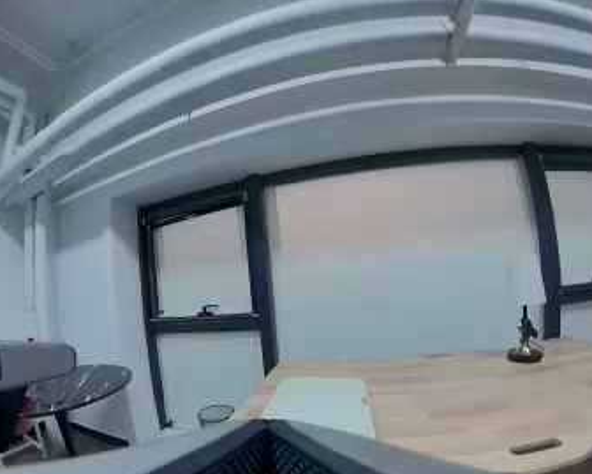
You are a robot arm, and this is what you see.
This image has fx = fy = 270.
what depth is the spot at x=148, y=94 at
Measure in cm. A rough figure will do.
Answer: 107
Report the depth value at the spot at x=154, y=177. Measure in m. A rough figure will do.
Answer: 1.46
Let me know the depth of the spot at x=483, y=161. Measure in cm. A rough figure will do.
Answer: 137
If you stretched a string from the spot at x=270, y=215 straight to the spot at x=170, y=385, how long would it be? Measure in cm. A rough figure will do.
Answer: 136
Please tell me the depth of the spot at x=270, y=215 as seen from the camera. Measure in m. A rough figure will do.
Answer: 1.61
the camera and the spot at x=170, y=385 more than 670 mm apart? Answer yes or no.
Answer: yes
